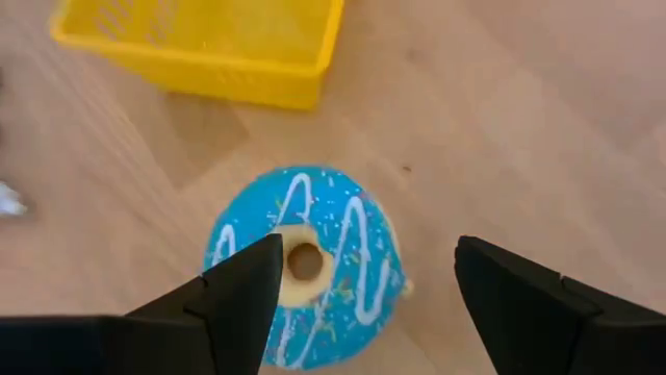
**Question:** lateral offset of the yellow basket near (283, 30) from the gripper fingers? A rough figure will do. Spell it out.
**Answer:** Left four centimetres

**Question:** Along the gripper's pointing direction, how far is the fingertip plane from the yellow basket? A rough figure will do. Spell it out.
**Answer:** Eleven centimetres

